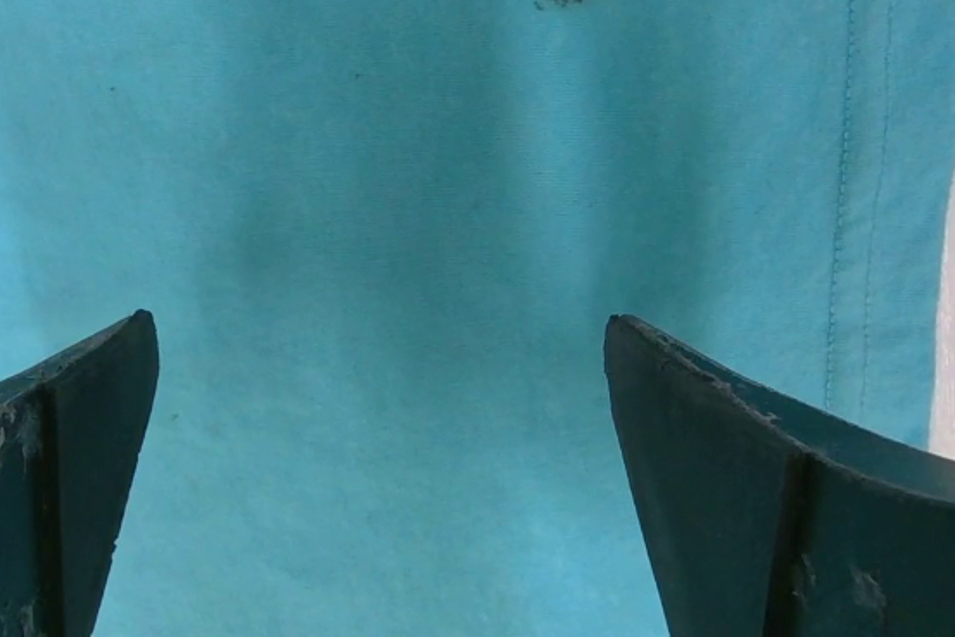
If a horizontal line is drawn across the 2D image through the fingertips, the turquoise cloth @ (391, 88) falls above it.
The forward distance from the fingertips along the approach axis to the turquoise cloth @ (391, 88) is 4cm.
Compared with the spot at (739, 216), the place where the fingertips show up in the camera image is lower.
